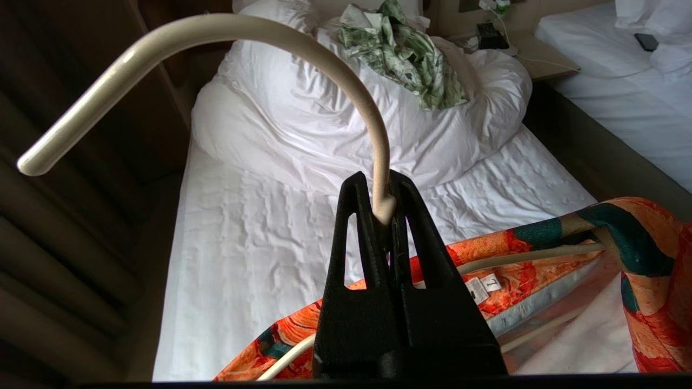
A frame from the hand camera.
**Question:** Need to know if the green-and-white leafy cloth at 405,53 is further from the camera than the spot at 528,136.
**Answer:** no

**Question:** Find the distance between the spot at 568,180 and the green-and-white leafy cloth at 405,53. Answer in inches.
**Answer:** 23.8 in

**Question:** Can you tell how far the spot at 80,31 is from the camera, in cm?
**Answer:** 144.8 cm

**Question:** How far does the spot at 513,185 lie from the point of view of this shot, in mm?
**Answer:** 1020 mm

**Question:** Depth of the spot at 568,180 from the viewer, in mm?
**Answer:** 1019 mm

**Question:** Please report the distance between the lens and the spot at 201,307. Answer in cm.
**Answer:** 86.2 cm

